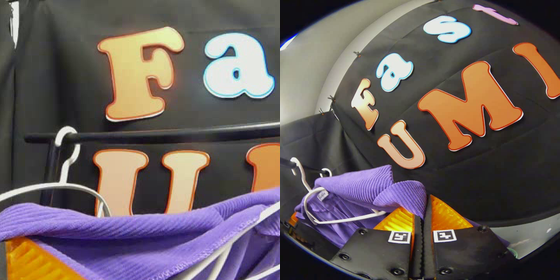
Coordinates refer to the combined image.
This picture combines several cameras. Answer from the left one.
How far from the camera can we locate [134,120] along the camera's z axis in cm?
79.5

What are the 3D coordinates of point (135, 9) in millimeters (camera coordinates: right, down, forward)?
(22, -477, 845)

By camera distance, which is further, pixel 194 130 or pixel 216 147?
pixel 216 147

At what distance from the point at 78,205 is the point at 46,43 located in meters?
0.63

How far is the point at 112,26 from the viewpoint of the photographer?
33.40 inches

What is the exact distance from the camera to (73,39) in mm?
858

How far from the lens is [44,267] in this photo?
100 mm

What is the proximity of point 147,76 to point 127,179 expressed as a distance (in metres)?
0.33

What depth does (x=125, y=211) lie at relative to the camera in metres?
0.79

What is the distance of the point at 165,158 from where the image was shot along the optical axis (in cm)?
77.6

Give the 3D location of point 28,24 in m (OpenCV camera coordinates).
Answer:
(-0.390, -0.490, 0.888)

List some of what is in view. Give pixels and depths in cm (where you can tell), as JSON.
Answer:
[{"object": "empty hanger", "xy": [19, 194]}, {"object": "purple garment", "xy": [136, 246]}, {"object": "dark rail", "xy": [205, 134], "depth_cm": 29.8}]

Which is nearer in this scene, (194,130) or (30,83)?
(194,130)

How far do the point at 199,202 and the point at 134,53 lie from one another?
523 millimetres

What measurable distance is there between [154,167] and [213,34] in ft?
1.56

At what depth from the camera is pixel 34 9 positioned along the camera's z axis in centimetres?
89.4

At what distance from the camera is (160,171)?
784 millimetres
